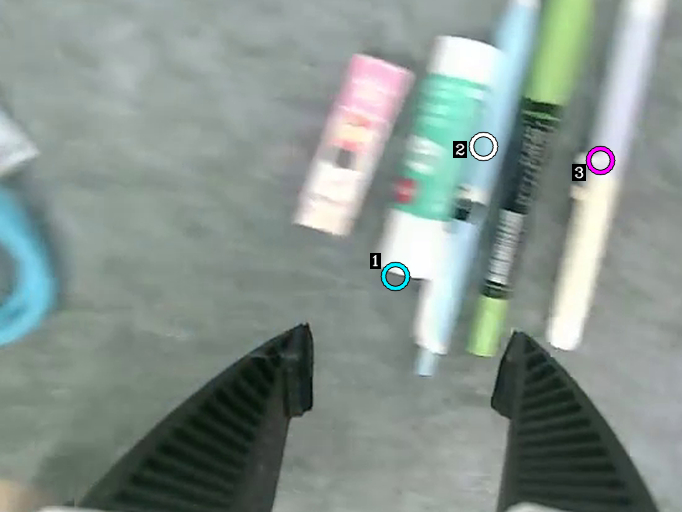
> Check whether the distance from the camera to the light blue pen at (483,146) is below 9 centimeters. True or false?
false
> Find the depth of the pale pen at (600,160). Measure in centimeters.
20.7 centimeters
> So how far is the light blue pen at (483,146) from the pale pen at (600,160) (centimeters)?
4.7 centimeters
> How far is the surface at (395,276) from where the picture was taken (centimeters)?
21.9 centimeters
